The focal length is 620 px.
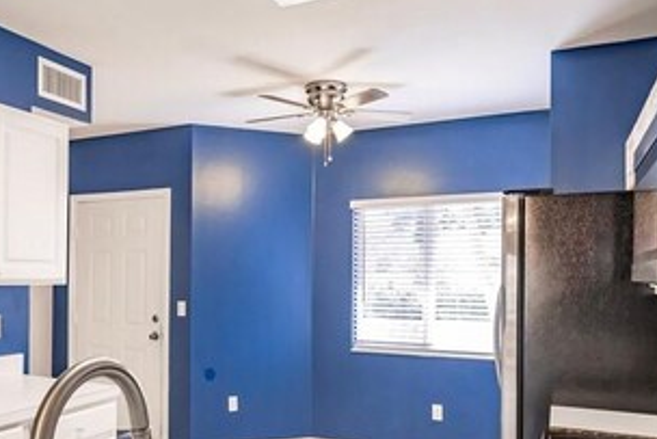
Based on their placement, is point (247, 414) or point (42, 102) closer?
point (42, 102)

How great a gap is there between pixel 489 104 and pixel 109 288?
3093 mm

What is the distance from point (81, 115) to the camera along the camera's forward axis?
10.5ft

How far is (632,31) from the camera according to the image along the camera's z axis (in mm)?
3102

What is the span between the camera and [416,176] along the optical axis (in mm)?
4695

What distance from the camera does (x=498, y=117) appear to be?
4.55 m

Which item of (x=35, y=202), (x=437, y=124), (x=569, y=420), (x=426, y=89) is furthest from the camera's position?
(x=437, y=124)

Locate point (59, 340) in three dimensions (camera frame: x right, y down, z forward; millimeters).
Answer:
(-2280, 1019, 4877)

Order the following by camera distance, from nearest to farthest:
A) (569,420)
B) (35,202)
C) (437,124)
(569,420), (35,202), (437,124)

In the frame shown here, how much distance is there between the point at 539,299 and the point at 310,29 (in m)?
1.56

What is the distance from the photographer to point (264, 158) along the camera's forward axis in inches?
191

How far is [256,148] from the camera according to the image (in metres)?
4.84

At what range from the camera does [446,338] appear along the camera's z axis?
14.9 feet

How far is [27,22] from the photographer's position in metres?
2.70

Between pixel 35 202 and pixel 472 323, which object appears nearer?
pixel 35 202

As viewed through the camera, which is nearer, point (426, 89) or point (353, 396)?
point (426, 89)

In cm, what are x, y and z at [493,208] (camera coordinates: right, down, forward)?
(108, -5, 448)

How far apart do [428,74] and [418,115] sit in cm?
87

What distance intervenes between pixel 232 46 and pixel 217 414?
2.66m

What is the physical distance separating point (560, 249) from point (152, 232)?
10.3 ft

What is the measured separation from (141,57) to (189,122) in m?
1.37

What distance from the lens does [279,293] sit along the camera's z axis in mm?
4791

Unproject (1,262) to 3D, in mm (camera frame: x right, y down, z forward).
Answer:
(-1363, 176, 2392)
